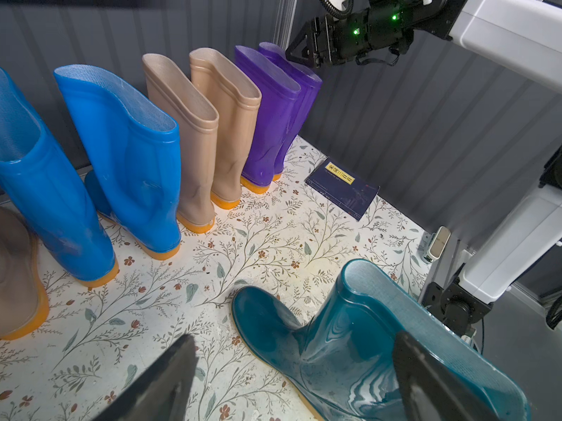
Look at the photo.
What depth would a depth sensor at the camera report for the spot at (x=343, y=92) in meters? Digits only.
0.708
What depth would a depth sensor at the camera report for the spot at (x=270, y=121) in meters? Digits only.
0.464
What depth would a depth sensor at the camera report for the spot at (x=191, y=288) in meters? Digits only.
0.436
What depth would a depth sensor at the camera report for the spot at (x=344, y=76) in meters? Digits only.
0.685
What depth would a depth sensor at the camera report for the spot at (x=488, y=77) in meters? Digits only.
0.480
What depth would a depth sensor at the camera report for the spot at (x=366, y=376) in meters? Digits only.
0.237
